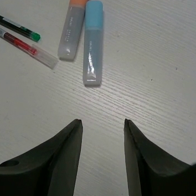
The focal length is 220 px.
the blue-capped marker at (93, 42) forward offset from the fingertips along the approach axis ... 16 cm
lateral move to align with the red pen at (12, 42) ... left: 13 cm
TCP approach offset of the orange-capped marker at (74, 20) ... 19 cm
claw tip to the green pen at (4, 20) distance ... 25 cm
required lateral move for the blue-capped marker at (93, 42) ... left
